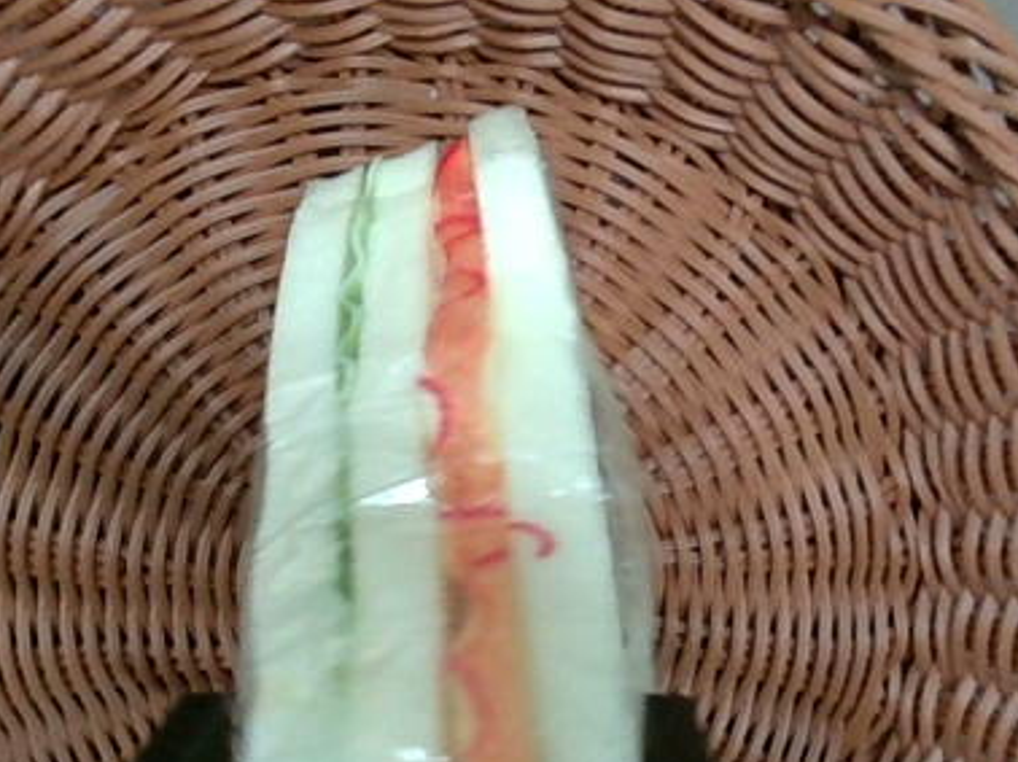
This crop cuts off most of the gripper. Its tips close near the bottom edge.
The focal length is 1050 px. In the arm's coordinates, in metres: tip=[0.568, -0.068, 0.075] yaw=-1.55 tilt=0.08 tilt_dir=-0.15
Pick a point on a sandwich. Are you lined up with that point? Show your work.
Sandwich: at (437, 556)
Going straight down, the gripper lands at: (441, 738)
Error right in the picture ≈ 0.001 m
Error up in the picture ≈ 0.034 m
Picture right, in the arm's axes = (cos(yaw), sin(yaw)) = (cos(-1.55), sin(-1.55)) = (0.021, -1.000)
Picture up, in the arm's axes = (-sin(yaw), cos(yaw)) = (1.000, 0.021)
Move = error right × picture right + error up × picture up = 0.001 × (0.021, -1.000) + 0.034 × (1.000, 0.021) = (0.034, 0.000) m
Target = tip + move = (0.568, -0.068) + (0.034, 0.000) = (0.602, -0.068) m
Length of the move = √(0.034² + 0.000²) = 0.034 m
Lined up (within 0.02 m)? 0.034 ≥ 0.02, so no
